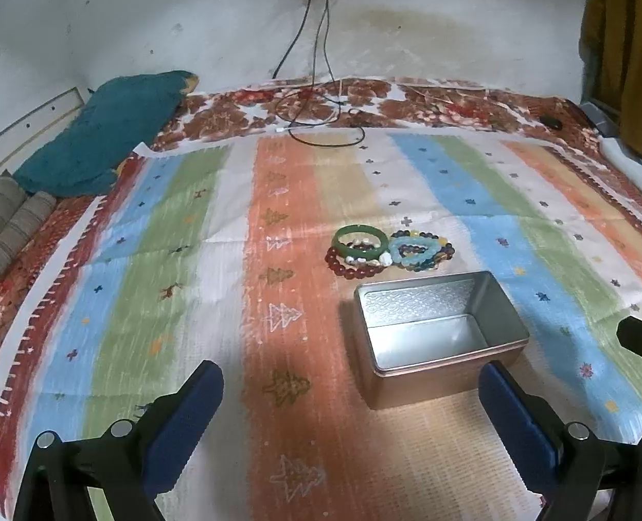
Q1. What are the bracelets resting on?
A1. The bracelets are resting on the striped cloth.

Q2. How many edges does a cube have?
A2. A cube has 12 edges.

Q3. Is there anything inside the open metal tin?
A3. No, the metal tin is empty.

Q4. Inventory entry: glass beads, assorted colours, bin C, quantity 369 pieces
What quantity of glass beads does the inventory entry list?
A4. The entry lists 369 pieces of glass beads.

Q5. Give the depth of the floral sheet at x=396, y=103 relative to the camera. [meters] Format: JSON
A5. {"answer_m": 0.89}

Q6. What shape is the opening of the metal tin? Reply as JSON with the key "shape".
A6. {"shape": "rectangle"}

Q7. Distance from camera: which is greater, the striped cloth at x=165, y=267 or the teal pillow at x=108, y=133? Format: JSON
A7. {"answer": "teal pillow"}

